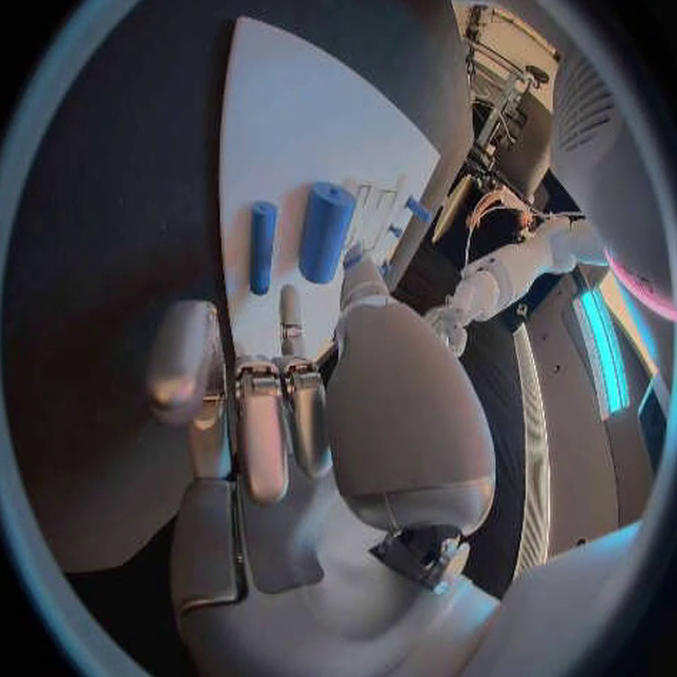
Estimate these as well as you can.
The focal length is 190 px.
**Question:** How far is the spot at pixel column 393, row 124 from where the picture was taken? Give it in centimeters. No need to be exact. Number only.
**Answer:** 14

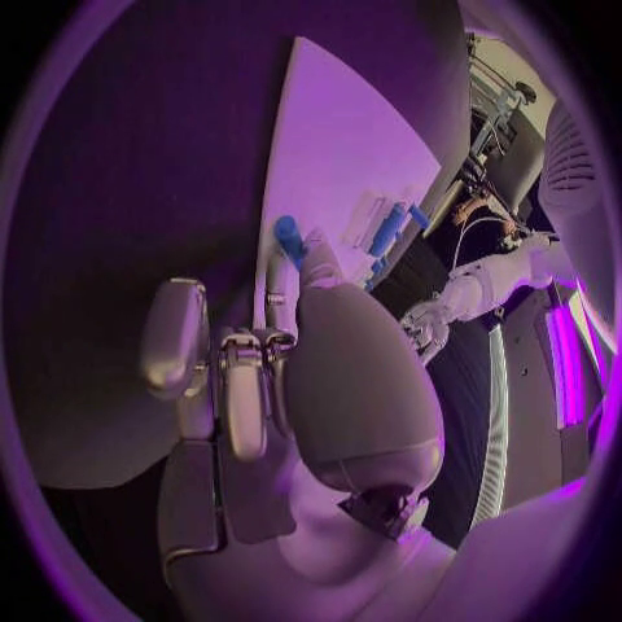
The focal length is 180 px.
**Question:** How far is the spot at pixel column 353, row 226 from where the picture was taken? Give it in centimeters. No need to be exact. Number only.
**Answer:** 18

